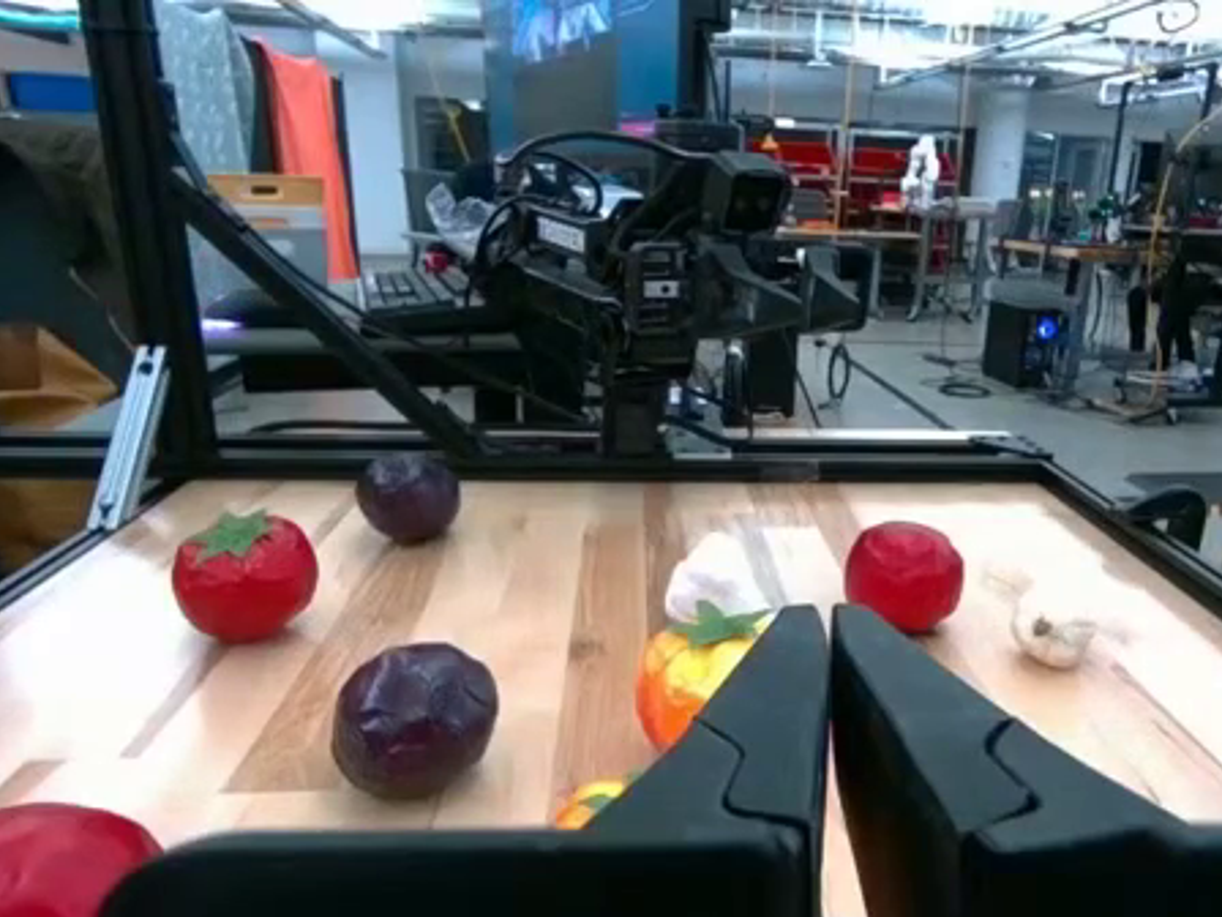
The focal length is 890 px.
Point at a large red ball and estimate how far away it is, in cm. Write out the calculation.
Location: (904, 563)
Endpoints: (854, 542), (955, 602)
Apparent span = √((955 - 854)² + (602 - 542)²) = 117 px
True span ≈ 6.6 cm
Distance = focal length · true span / apparent span = 890 · 6.6 / 117 = 50.2 cm
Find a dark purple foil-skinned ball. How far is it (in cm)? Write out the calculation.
Location: (418, 700)
Endpoints: (334, 721), (495, 721)
Apparent span = 495 - 334 = 161 px
True span ≈ 6.4 cm
Distance = focal length · true span / apparent span = 890 · 6.4 / 161 = 35.4 cm
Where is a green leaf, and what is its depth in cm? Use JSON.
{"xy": [230, 536], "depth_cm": 48.1}
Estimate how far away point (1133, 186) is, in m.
5.15
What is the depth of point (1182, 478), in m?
3.85
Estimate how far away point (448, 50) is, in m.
4.32
